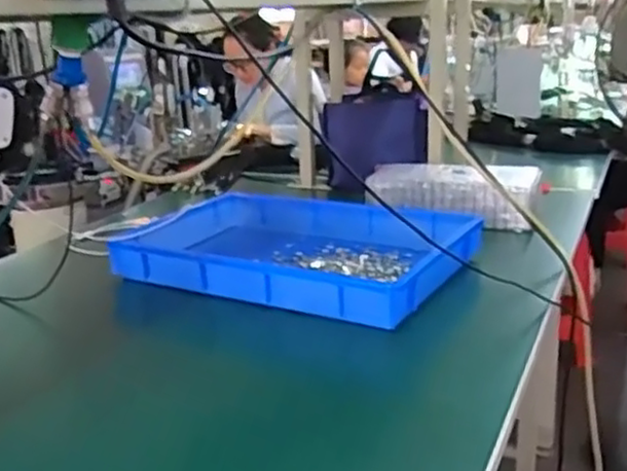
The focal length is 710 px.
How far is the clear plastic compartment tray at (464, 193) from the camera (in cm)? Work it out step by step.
Edge pixels: (366, 182), (538, 187)
Physical size: about 34.8 cm
Size in the image = sqrt((538 - 366)^2 + (187 - 182)^2) = 172 px
Distance from the camera = focal length * physical size / size in the image = 710 * 34.8 / 172 = 143.7 cm
